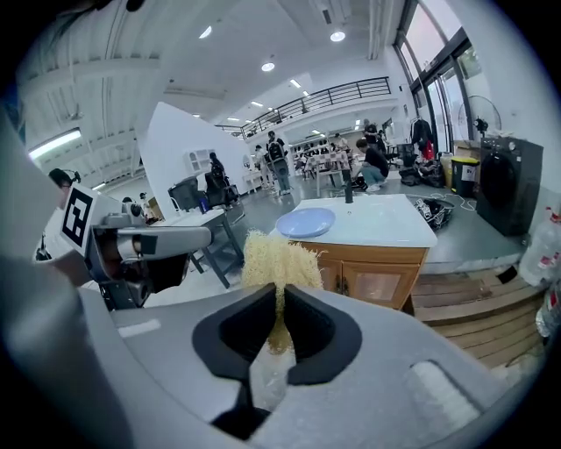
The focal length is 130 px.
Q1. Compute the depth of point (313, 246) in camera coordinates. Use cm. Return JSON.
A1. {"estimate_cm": 46.5}

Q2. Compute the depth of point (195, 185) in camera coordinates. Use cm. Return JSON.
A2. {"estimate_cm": 202.9}

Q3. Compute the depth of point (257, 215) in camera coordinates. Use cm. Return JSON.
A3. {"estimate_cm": 242.9}

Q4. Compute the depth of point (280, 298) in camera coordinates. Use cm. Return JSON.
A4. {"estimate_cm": 9.6}

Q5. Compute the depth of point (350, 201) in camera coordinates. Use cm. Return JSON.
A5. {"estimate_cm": 62.5}

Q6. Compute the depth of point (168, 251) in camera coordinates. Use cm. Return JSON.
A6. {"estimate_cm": 9.9}

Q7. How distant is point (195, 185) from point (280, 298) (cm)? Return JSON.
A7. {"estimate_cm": 251.7}

